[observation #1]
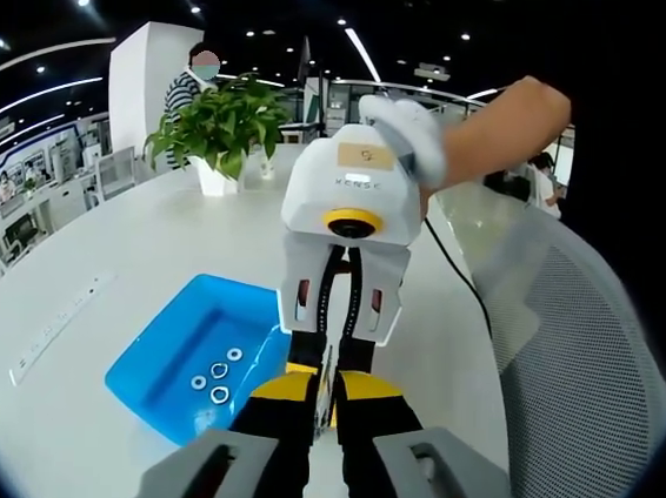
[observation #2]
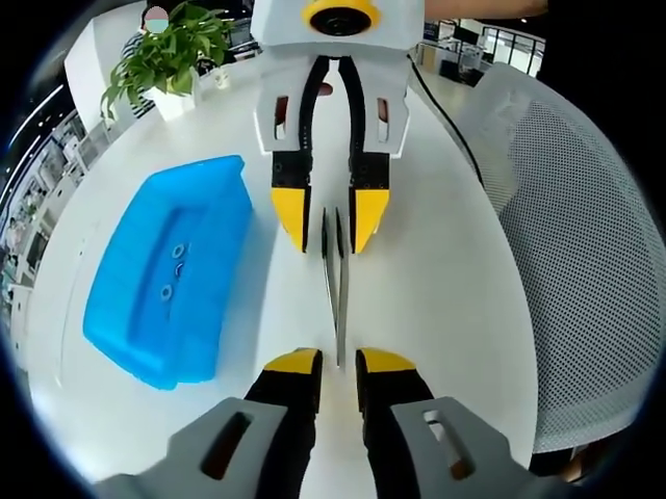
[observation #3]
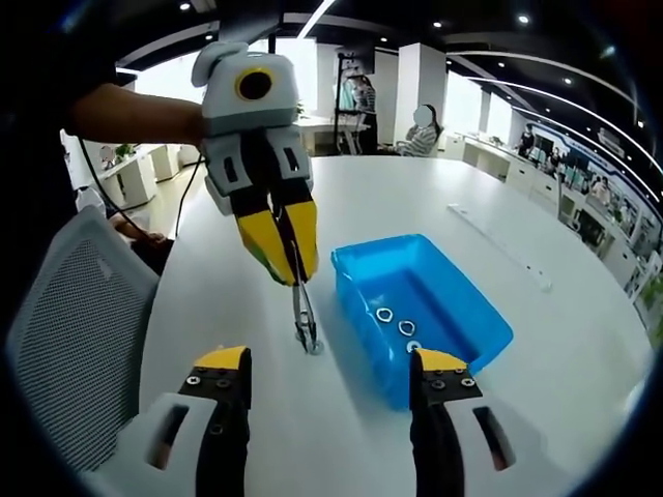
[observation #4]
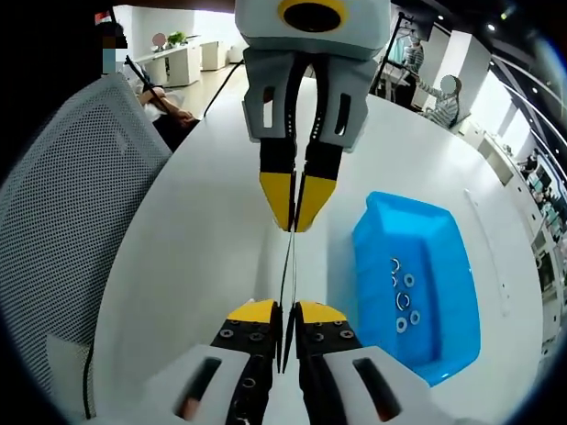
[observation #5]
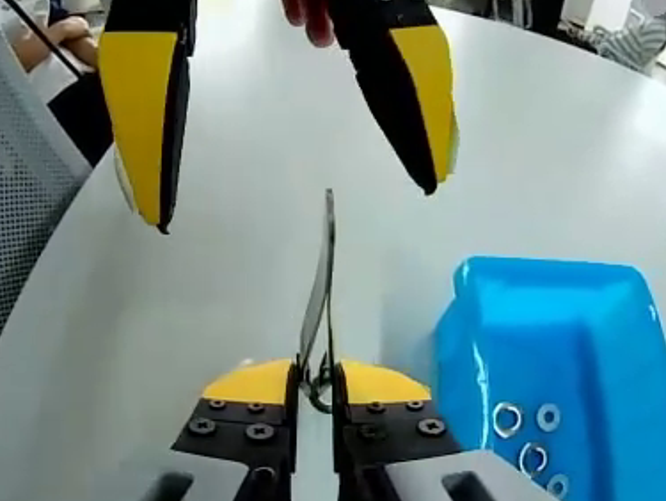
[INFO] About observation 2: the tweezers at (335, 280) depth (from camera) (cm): 15
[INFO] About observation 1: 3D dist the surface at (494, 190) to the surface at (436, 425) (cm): 525
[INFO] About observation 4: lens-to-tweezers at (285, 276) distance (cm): 16
